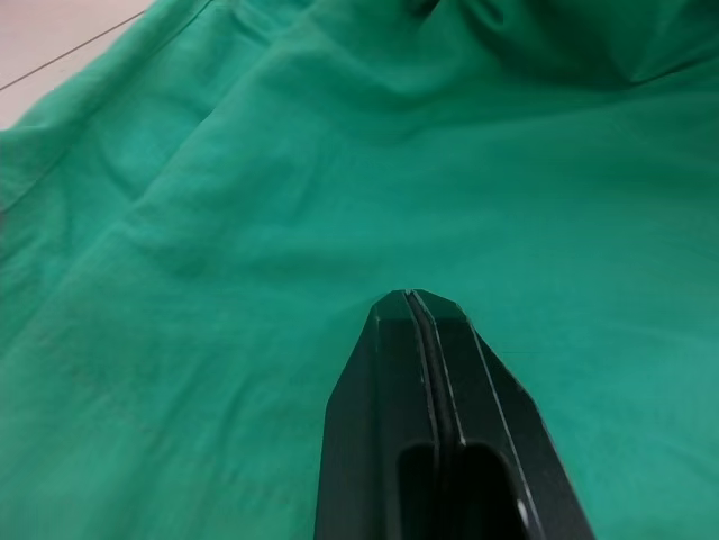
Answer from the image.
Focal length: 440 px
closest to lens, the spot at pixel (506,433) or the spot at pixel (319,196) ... the spot at pixel (506,433)
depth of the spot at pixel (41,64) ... 5 inches
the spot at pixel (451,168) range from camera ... 4 inches
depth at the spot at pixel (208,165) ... 4 inches
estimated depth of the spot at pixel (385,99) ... 5 inches
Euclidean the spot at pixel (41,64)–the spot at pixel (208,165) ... 3 inches
